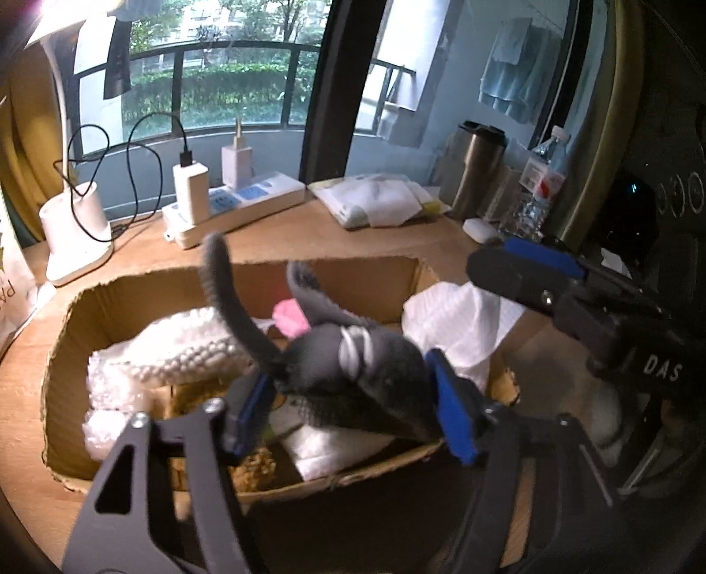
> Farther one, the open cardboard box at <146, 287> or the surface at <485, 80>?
The surface at <485, 80>.
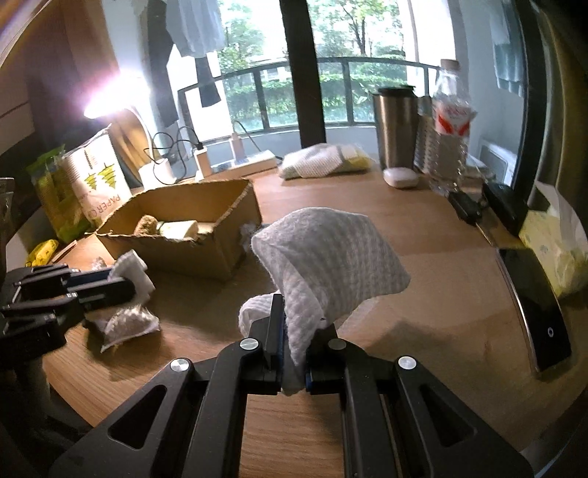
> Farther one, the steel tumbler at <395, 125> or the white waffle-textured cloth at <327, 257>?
The steel tumbler.
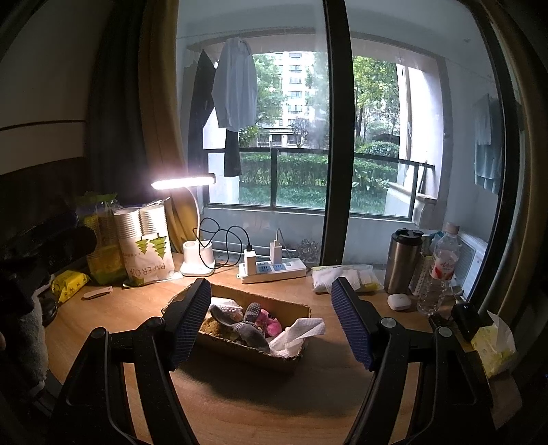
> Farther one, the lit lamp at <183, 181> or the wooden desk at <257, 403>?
The lit lamp.
